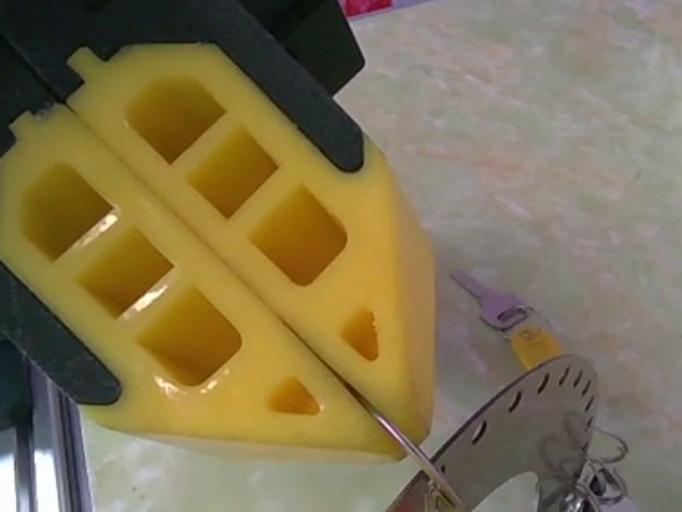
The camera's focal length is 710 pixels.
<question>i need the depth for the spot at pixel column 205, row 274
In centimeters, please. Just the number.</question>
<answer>9.2</answer>
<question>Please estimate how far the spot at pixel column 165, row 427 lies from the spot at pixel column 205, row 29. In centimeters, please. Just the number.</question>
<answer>5.2</answer>
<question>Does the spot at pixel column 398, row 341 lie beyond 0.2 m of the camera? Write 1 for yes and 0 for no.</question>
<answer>0</answer>
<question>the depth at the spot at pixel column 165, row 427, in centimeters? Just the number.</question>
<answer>9.0</answer>
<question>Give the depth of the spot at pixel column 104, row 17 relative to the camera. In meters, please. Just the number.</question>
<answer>0.099</answer>
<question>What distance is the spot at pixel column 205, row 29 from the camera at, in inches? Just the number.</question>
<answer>3.8</answer>
